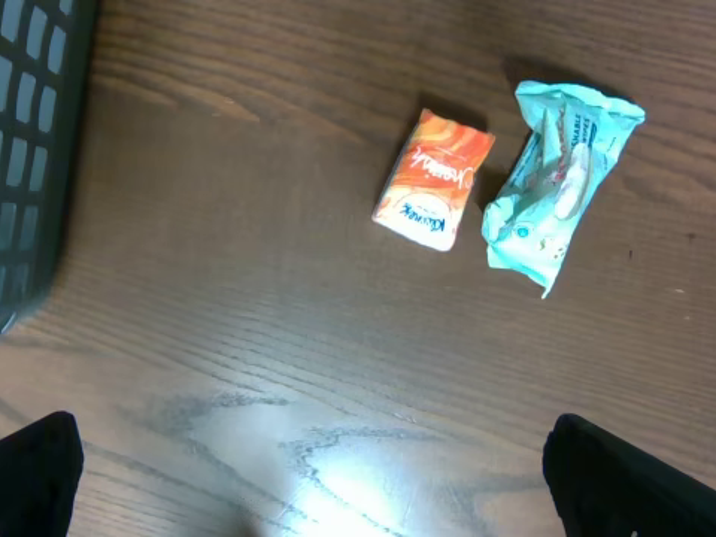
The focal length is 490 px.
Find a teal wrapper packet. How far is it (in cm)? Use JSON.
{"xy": [581, 121], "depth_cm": 27.1}
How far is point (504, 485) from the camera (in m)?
0.317
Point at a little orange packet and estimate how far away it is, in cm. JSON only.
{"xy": [421, 206], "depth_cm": 28.6}
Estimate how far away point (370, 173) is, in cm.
32.2
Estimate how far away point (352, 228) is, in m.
0.324
